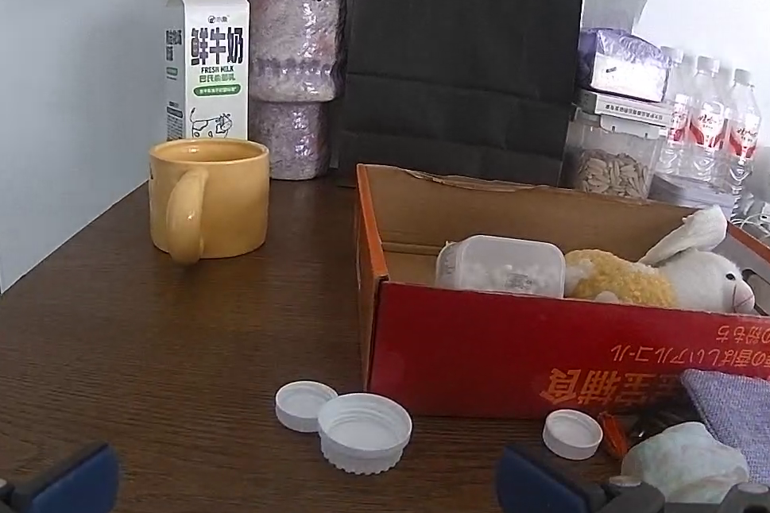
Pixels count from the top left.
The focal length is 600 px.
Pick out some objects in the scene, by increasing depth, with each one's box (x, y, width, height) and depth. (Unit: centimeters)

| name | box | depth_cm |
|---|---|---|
| white plastic bottle cap | [318, 393, 94, 81] | 24.6 |
| white plastic bottle cap | [543, 409, 60, 52] | 25.7 |
| white plastic bottle cap | [275, 380, 63, 54] | 27.3 |
| plush toy | [564, 206, 191, 108] | 30.5 |
| clear plastic container | [435, 235, 130, 63] | 31.4 |
| yellow mug | [149, 138, 120, 126] | 42.0 |
| purple tissue pack | [578, 29, 91, 73] | 53.5 |
| clear plastic container | [563, 110, 104, 89] | 59.5 |
| clear plastic bottle | [721, 68, 41, 129] | 61.1 |
| clear plastic bottle | [681, 56, 46, 130] | 61.9 |
| clear plastic bottle | [657, 48, 39, 125] | 62.5 |

